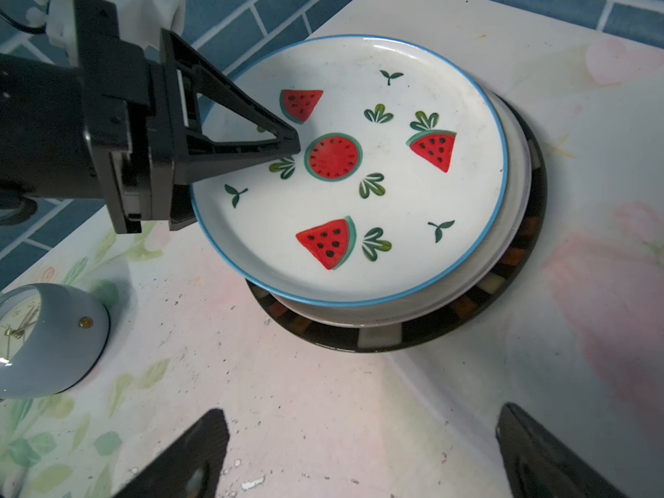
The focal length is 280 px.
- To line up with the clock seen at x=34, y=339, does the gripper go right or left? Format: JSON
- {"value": "left"}
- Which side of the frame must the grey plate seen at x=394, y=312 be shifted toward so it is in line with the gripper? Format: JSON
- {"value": "left"}
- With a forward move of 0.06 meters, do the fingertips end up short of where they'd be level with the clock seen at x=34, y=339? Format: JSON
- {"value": true}
